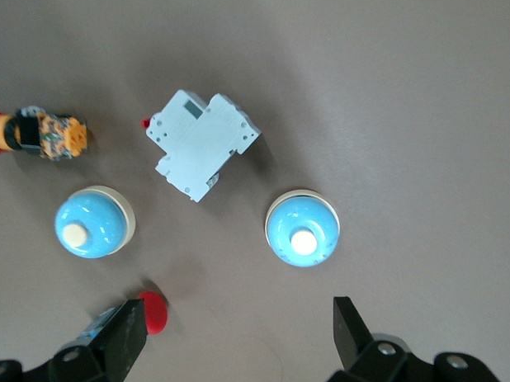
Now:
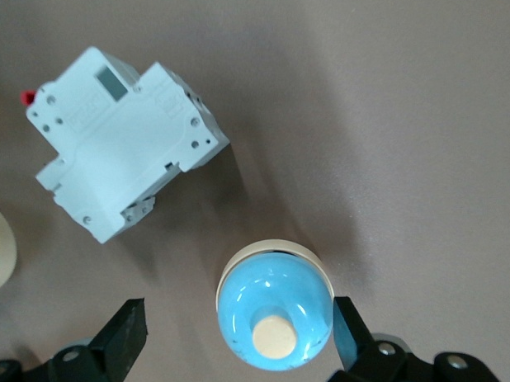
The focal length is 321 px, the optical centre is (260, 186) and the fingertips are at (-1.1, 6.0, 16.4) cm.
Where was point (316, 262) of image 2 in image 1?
[324, 200]
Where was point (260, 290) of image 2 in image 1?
[292, 218]
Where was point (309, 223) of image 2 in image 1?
[317, 176]
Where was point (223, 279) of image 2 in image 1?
[268, 217]
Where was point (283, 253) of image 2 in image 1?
[303, 196]
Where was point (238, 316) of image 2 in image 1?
[281, 235]
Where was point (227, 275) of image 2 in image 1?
[270, 214]
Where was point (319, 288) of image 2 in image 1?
[328, 214]
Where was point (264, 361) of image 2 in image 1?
[300, 258]
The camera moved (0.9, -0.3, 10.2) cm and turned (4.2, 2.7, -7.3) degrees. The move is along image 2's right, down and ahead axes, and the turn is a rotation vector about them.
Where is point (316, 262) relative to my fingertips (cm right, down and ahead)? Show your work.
Match in image 1: (324, 200)
Lens distortion: small
Without the rotation = (324, 200) rotated by (-4.2, -2.7, 7.3) degrees = (305, 230)
Parallax in y = 230 - 262 = -32 px
Pixels from centre = 230 - 186 = 44 px
Depth = (focal length * move down - pixels from centre * move ahead) / parallax = (321 * (-0.3) - 44 * 10.2) / (-32) = (-96.3 - 448.8) / (-32) = -545.1 / (-32) = 17.0 cm
Right of the camera = (x - centre x) * depth / focal length = (316 - 260) * 17.0 / 321 = 3.0 cm
Down from the camera = (y - centre y) * depth / focal length = (262 - 186) * 17.0 / 321 = 4.0 cm
From the fingertips = (right, down, depth) - fingertips = (3.0, 4.0, 17.0) - (-1.1, 6.0, 16.4) = (4.1, -2.0, 0.6) cm
Would the fingertips close on that exact spot? maybe
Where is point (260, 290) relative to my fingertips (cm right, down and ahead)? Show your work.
Match in image 1: (292, 218)
Lens distortion: small
Without the rotation = (292, 218) rotated by (-4.2, -2.7, 7.3) degrees = (271, 245)
Parallax in y = 245 - 290 = -45 px
Pixels from centre = 245 - 186 = 59 px
Depth = (focal length * move down - pixels from centre * move ahead) / parallax = (321 * (-0.3) - 59 * 10.2) / (-45) = (-96.3 - 601.8) / (-45) = -698.1 / (-45) = 15.5 cm
Right of the camera = (x - centre x) * depth / focal length = (260 - 260) * 15.5 / 321 = 0.0 cm
Down from the camera = (y - centre y) * depth / focal length = (290 - 186) * 15.5 / 321 = 5.0 cm
From the fingertips = (right, down, depth) - fingertips = (0.0, 5.0, 15.5) - (-1.1, 6.0, 16.4) = (1.1, -1.0, -0.9) cm
Would the fingertips close on that exact spot? maybe
